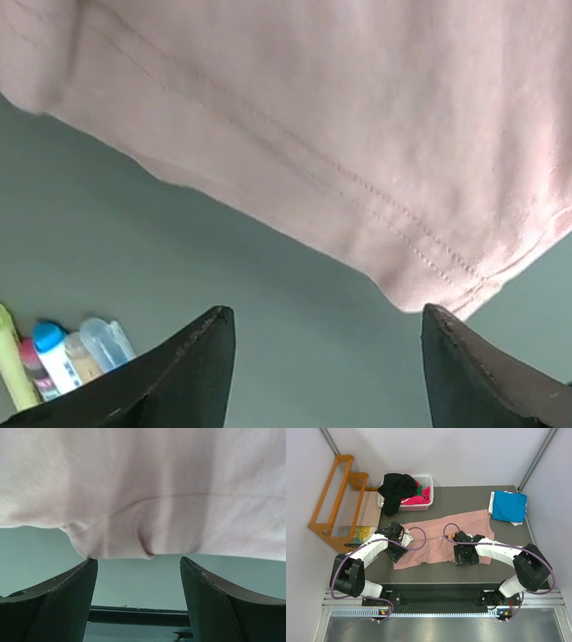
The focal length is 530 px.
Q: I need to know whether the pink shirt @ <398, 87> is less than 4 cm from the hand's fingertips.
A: No.
